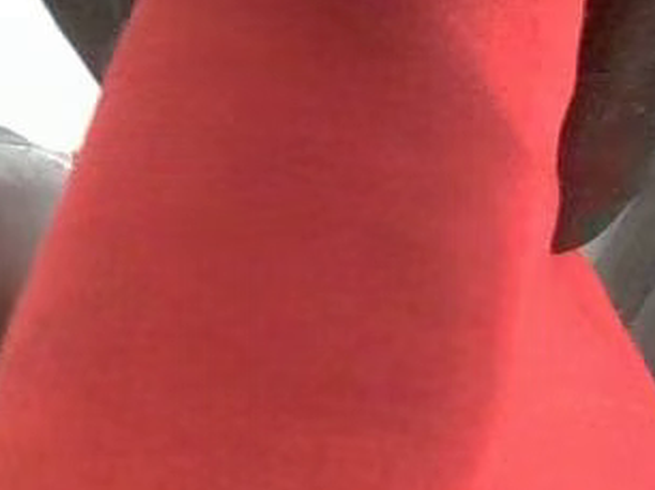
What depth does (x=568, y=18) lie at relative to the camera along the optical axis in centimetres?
5.7

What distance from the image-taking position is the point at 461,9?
53mm

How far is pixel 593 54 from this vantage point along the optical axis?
0.204 ft

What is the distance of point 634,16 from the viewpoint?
0.059 meters

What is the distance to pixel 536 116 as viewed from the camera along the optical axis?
0.188ft
